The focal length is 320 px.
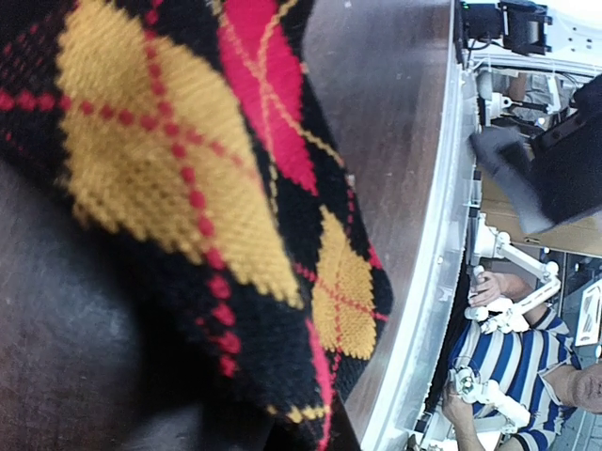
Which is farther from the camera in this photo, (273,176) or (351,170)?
(351,170)

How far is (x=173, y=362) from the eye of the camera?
5.8 cm

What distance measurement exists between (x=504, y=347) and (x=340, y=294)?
0.994 metres

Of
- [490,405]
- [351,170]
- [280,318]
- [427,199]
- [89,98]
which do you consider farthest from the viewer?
[490,405]

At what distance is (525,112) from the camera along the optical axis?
3.709ft

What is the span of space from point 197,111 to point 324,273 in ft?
0.170

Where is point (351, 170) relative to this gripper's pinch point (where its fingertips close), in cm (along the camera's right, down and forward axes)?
(1.5, -7.8, 2.9)

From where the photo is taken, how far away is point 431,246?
0.308 m

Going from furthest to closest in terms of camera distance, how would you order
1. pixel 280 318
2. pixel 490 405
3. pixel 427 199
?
1. pixel 490 405
2. pixel 427 199
3. pixel 280 318

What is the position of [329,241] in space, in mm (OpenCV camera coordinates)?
(5, 2, 82)

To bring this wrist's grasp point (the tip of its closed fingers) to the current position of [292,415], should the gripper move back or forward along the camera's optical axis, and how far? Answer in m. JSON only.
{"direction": "back", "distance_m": 0.033}

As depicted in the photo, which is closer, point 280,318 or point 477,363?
point 280,318

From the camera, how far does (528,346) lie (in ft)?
2.673

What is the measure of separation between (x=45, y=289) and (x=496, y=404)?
41.25 inches

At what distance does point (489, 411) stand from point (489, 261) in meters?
0.508

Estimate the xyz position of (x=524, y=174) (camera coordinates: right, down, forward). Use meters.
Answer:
(0.123, -0.035, 0.151)

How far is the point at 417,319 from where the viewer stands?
0.301 metres

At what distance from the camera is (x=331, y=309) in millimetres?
87

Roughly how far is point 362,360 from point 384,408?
0.205 metres

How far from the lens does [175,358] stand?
0.189 ft

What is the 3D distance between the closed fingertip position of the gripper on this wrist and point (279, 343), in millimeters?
49

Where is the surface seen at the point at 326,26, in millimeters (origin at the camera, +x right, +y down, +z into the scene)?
(6, -71, 92)

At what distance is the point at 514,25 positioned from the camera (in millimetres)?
330

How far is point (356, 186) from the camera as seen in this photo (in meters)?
0.128

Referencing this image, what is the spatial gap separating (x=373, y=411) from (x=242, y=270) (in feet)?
0.763

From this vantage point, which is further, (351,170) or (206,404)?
(351,170)

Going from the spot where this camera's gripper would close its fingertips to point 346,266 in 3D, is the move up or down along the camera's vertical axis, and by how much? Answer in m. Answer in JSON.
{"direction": "up", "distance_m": 0.044}
